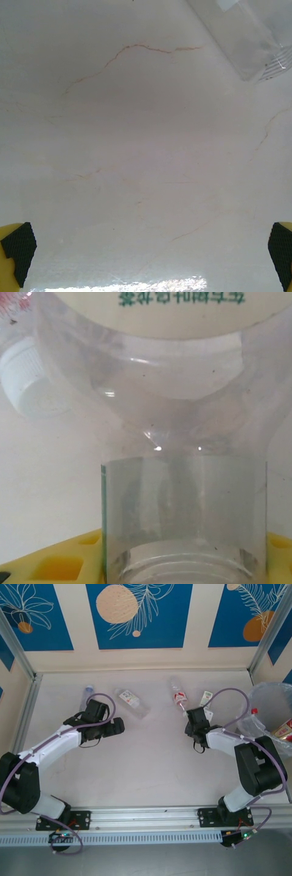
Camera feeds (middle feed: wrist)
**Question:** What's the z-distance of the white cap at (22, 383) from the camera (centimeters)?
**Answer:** Approximately 10.3 centimeters.

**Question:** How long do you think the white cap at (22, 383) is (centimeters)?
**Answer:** Approximately 3.0 centimeters.

